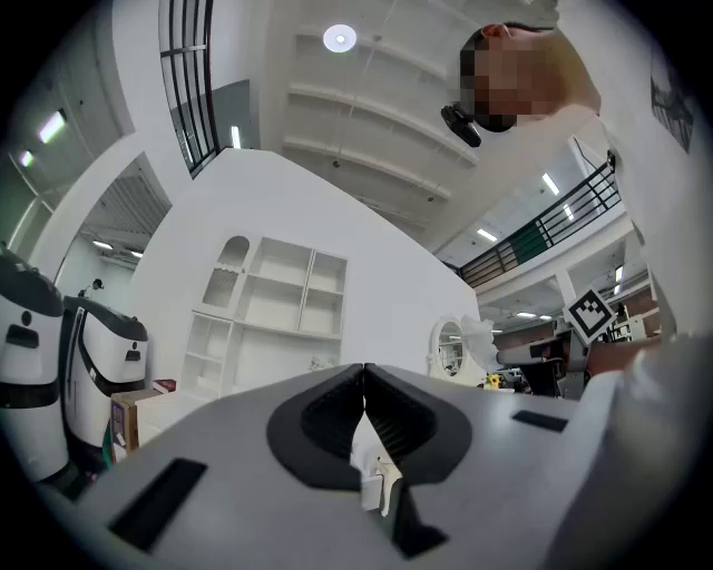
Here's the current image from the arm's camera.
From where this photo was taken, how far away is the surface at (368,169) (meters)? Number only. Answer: 4.431
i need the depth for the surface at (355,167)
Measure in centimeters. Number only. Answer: 438.1
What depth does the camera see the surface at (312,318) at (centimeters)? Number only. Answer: 129.3
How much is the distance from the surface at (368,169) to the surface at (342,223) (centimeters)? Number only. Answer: 382.9
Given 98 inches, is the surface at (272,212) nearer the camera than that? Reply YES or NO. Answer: YES
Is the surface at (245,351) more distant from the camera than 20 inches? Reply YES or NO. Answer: YES
